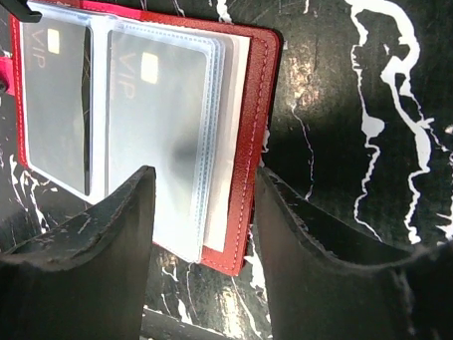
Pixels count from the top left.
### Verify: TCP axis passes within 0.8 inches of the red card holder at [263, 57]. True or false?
False.

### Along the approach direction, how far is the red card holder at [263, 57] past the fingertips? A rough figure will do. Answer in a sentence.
To be level with the red card holder at [263, 57], the gripper must still advance 1 inch.

